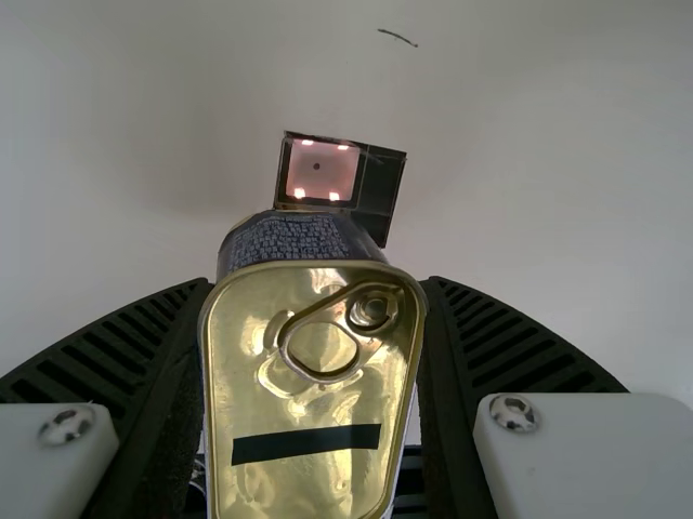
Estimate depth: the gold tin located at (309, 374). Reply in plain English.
The range from the camera to the gold tin located at (309, 374) is 10.7 cm.

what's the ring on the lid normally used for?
it's a pull tab for peeling the lid open.

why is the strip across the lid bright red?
it isn't red, the strip across the lid is black.

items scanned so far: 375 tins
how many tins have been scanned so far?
375 tins

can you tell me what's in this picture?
a gripper is holding a shiny gold-lidded tin in front of a small dark device with a glowing pinkish window, on a pale surface.

